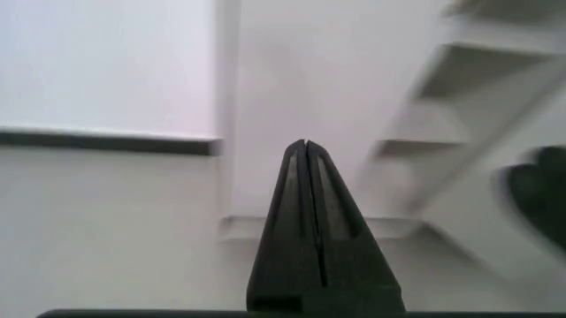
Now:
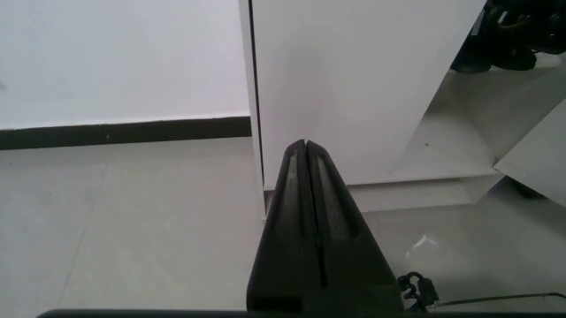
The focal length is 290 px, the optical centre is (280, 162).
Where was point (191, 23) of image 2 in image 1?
[164, 102]
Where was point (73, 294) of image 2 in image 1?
out of view
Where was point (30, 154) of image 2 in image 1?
out of view
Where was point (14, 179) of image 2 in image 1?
out of view
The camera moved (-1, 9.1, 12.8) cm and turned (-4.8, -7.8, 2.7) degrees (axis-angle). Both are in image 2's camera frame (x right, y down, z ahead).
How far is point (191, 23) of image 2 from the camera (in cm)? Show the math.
Match in image 1: (164, 102)
Lens distortion: small
Corrected for the turn = (164, 102) rotated by (4.8, 7.8, -2.7) degrees = (203, 84)
Disparity in y = 84 - 23 = 61 px
Pixels from centre = 84 - 162 = -78 px
Depth = (focal length · move down - pixels from centre · move ahead) / disparity = (290 · 9.1 - (-78) · 12.8) / 61 = (2639 - (-998.4)) / 61 = 3637.4 / 61 = 59.6 cm
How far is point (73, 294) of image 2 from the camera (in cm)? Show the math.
Match in image 1: out of view, so can't triangulate
Depth by eye ≈ 59.5 cm
